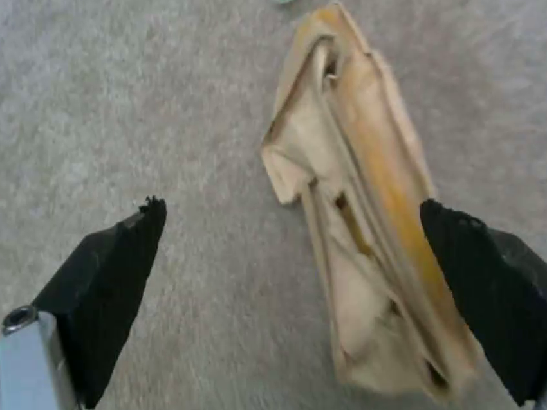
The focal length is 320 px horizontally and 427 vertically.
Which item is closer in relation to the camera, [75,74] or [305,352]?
[305,352]

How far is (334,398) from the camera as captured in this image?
0.582 feet

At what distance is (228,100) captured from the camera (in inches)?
8.85

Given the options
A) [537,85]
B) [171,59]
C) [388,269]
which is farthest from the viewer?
[171,59]

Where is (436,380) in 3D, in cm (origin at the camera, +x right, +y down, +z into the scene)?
(7.9, 6.4, 15.1)

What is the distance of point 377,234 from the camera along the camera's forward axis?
0.162 m

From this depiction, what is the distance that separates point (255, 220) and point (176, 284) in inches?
2.39

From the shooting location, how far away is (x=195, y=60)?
236 mm

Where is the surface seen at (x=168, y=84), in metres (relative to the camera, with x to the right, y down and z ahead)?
(-0.079, -0.068, 0.236)

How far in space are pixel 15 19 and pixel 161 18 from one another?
0.462ft

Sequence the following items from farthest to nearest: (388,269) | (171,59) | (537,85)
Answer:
1. (171,59)
2. (537,85)
3. (388,269)

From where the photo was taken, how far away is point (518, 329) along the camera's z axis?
0.078 m

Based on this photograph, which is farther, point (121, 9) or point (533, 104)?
point (121, 9)

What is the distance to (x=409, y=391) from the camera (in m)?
0.165

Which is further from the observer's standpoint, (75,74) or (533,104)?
(75,74)

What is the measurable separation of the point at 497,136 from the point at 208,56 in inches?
7.76

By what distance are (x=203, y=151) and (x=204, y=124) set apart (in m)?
0.016

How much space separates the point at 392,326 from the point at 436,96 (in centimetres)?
11.5

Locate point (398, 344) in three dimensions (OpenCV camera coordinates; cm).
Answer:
(6.5, 5.5, 16.3)

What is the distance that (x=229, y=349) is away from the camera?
0.626 feet

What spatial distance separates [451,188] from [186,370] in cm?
18.2

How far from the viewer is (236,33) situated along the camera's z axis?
235 millimetres

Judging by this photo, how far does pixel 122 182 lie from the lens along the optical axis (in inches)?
8.87
